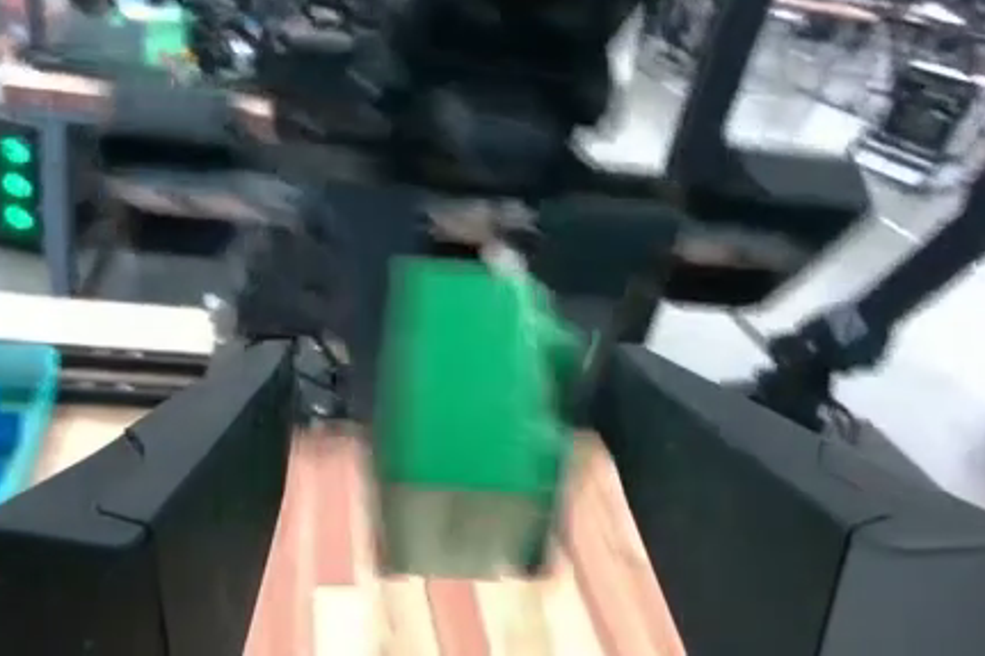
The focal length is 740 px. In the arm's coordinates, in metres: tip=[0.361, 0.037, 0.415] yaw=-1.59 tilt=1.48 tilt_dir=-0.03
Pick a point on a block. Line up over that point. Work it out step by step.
Block: at (474, 414)
Where the gripper would land: (464, 380)
Offset right in the image ~ 0.000 m
Offset up in the image ~ -0.014 m
Image right, in the arm's axes = (cos(yaw), sin(yaw)) = (cos(-1.59), sin(-1.59)) = (-0.019, -1.000)
Image up, in the arm's axes = (-sin(yaw), cos(yaw)) = (1.000, -0.019)
Move = offset right * image right + offset up * image up = 0.000 * (-0.019, -1.000) + (-0.014) * (1.000, -0.019) = (-0.014, 0.000) m
Target = tip + move = (0.361, 0.037) + (-0.014, 0.000) = (0.347, 0.037) m
Length of the move = sqrt((-0.014)**2 + 0.000**2) = 0.014 m
Lined up already (within 0.02 m)? 0.014 < 0.02, so yes
